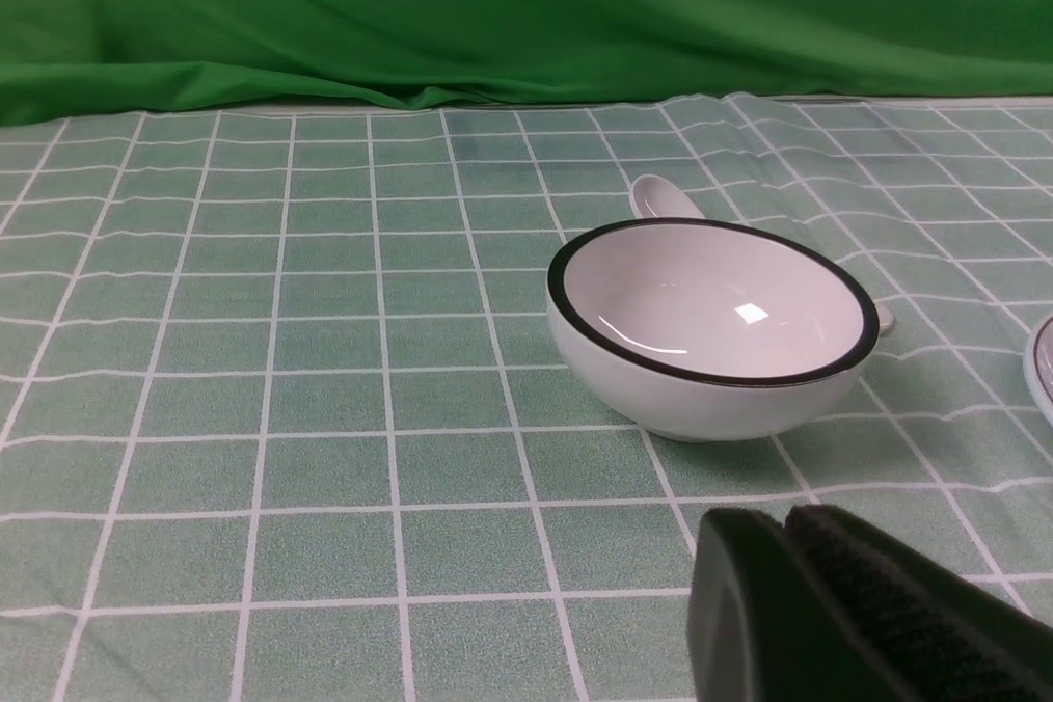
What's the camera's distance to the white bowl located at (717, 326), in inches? Measured from the camera, the white bowl located at (717, 326) is 14.3 in away.
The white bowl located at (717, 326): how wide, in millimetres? The white bowl located at (717, 326) has a width of 111 mm.
